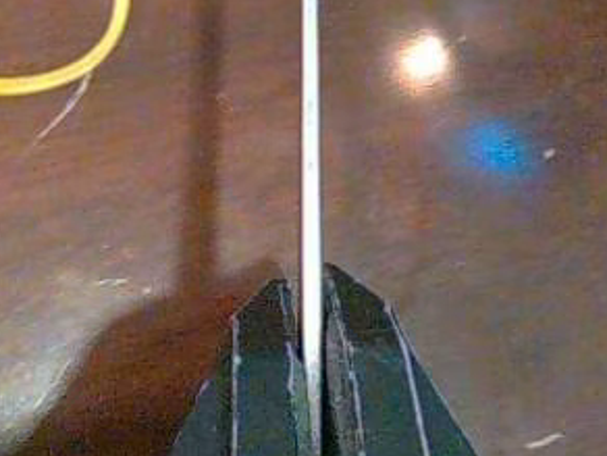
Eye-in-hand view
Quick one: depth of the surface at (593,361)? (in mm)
Roughly 140 mm from the viewpoint.
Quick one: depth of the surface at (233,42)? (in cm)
The depth is 11.8 cm.
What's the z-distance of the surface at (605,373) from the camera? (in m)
Maybe 0.140 m.
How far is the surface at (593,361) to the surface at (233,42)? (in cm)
It's about 7.6 cm.
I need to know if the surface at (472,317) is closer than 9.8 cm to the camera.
nope
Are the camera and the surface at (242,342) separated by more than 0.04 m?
yep
